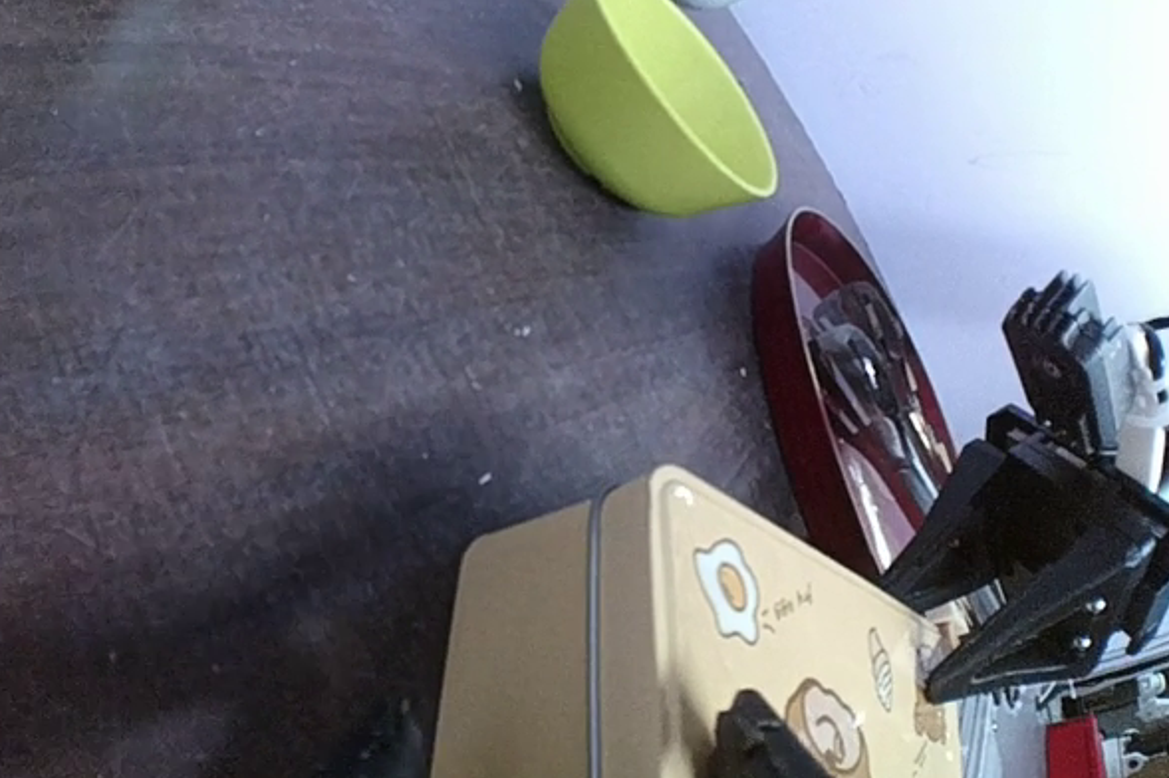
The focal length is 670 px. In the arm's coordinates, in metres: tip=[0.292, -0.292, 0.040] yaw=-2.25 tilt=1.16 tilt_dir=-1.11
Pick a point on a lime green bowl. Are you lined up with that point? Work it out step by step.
Lime green bowl: pixel (649, 112)
Where the gripper would land if it went straight down: (566, 727)
Gap right in the picture ≈ 0.030 m
Gap up in the picture ≈ 0.173 m
Picture right, in the arm's axes = (cos(yaw), sin(yaw)) = (cos(-2.25), sin(-2.25)) = (-0.628, -0.778)
Picture up, in the arm's axes = (-sin(yaw), cos(yaw)) = (0.778, -0.628)
Move = gap right × picture right + gap up × picture up = 0.030 × (-0.628, -0.778) + 0.173 × (0.778, -0.628) = (0.116, -0.132) m
Target = tip + move = (0.292, -0.292) + (0.116, -0.132) = (0.408, -0.424) m
Length of the move = √(0.116² + (-0.132)²) = 0.176 m
Lined up (within 0.02 m)? 0.176 ≥ 0.02, so no
